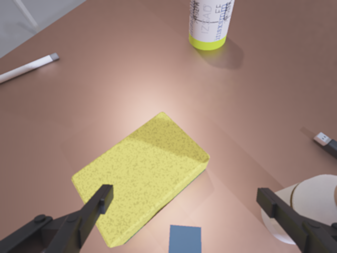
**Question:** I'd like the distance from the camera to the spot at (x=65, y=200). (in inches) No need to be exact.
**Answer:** 7 inches

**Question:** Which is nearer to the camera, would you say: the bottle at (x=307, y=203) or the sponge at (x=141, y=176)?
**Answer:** the bottle

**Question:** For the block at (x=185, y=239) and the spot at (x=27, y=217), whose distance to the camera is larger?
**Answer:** the spot at (x=27, y=217)

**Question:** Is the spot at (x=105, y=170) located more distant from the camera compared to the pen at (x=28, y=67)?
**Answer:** no

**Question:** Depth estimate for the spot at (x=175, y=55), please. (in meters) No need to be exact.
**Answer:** 0.29 meters

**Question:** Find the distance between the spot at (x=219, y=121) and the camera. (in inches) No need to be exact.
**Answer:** 9 inches

